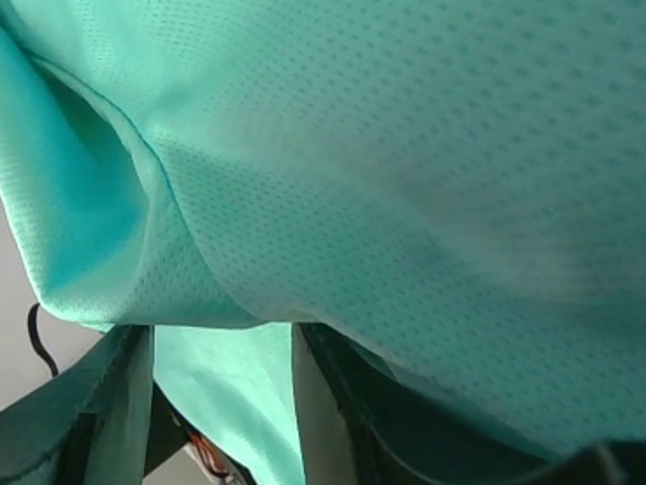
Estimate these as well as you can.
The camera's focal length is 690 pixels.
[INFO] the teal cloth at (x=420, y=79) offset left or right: 0.8 in right.
